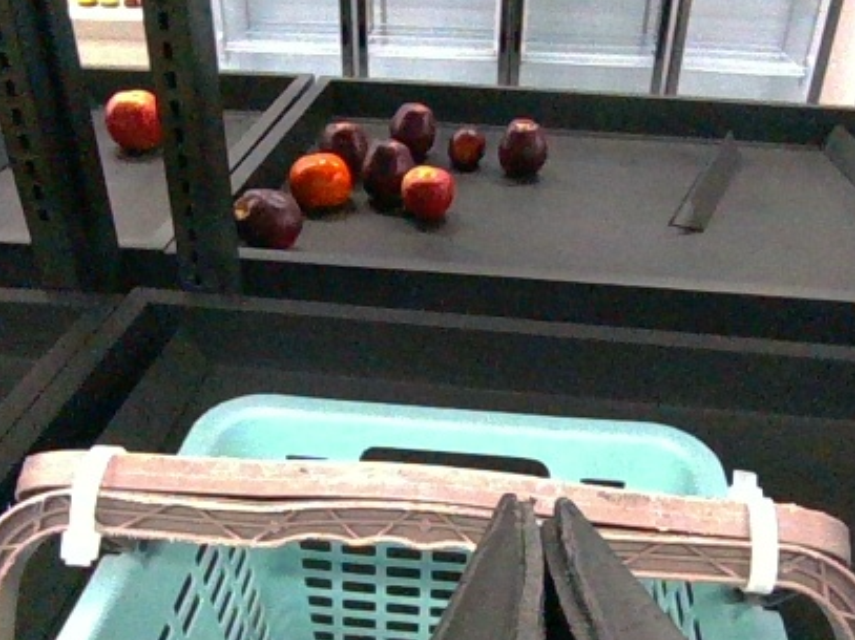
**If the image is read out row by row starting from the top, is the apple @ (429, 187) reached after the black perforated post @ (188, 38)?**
yes

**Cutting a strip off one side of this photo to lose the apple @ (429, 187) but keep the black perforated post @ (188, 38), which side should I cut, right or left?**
right

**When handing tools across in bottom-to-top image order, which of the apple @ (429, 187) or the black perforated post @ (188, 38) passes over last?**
the black perforated post

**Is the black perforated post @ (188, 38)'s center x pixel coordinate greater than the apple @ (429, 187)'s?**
no

